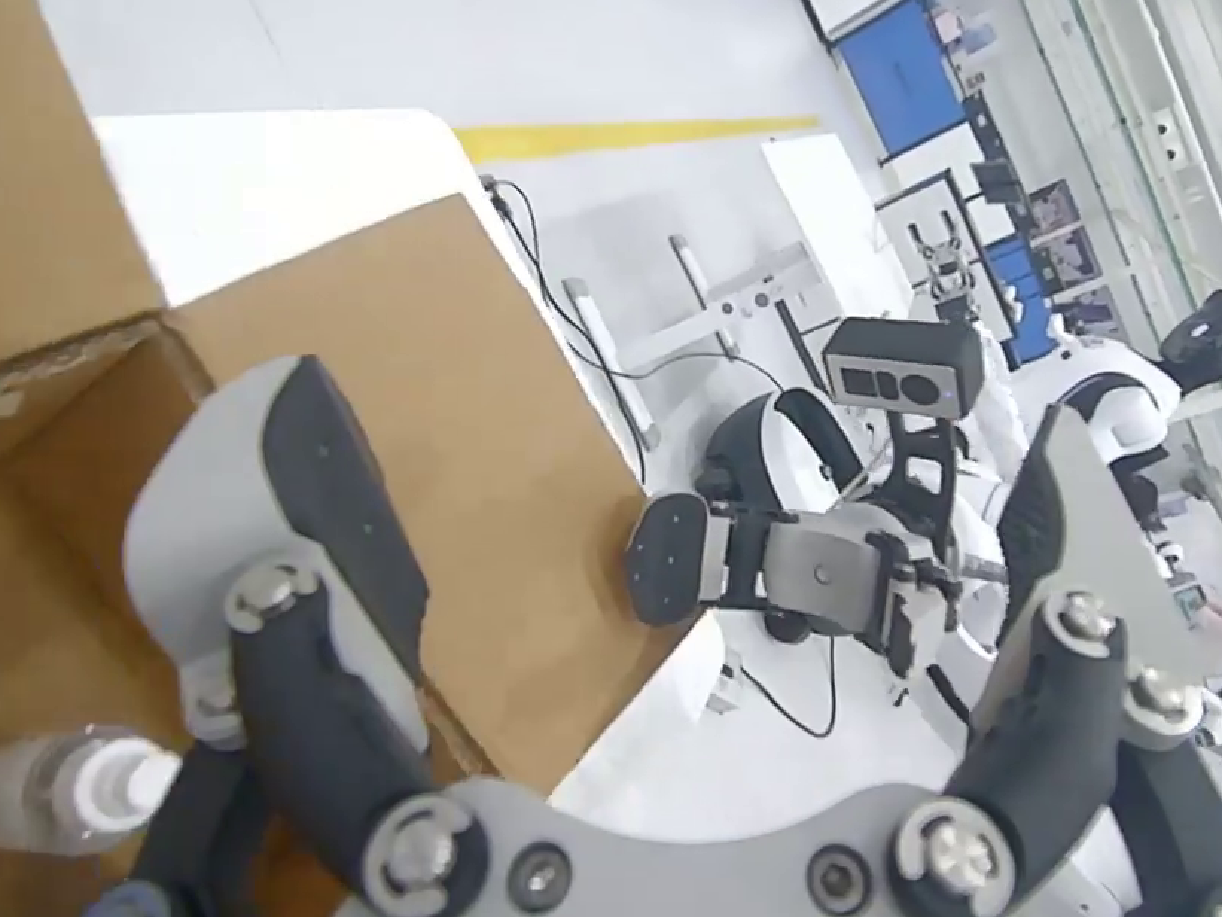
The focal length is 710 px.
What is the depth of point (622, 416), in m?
1.852
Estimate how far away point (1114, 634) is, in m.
0.079
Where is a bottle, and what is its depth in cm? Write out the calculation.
Pixel: (63, 782)
Edge pixels: (58, 734), (79, 856)
Apparent size = √((79 − 58)² + (856 − 734)²) = 124 px
Real size ≈ 3.7 cm
Depth = focal length × real size / apparent size = 710 × 3.7 / 124 = 21.2 cm
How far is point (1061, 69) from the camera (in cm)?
576.3
